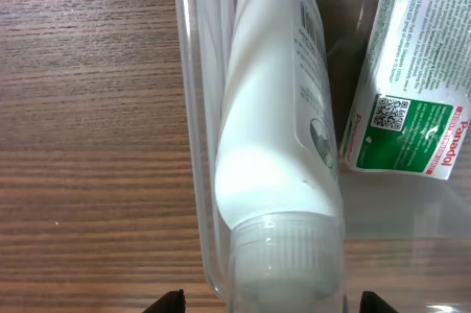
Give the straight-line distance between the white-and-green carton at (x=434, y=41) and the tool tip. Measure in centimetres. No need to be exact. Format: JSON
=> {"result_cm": 11}
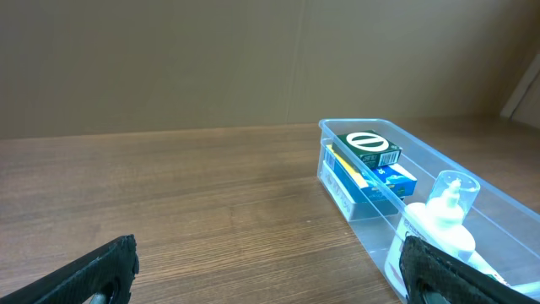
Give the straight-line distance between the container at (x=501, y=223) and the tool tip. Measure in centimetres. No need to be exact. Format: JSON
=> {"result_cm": 31}
